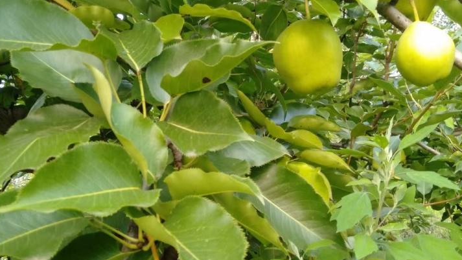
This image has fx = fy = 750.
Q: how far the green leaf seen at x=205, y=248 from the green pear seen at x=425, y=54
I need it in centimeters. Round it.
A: 33 cm
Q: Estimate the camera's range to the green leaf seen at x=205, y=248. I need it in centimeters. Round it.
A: 46 cm
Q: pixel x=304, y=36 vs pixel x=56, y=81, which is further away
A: Pixel x=304, y=36
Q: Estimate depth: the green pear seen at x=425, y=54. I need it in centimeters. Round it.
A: 69 cm
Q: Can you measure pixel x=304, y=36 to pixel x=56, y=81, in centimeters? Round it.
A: 26 cm
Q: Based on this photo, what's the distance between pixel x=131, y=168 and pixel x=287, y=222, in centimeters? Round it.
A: 17 cm
